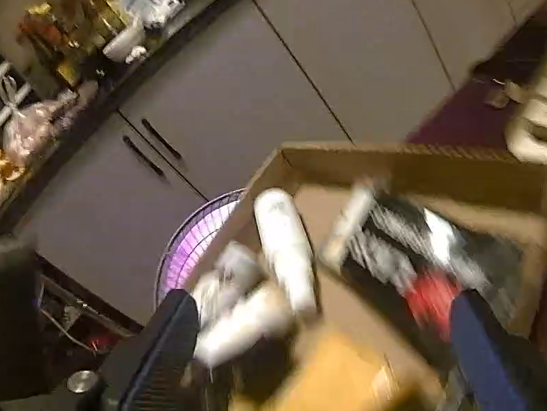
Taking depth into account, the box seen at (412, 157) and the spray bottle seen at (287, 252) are 9 cm apart.
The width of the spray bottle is 3 cm.
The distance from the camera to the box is 25 cm.
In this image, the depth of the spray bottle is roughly 26 cm.
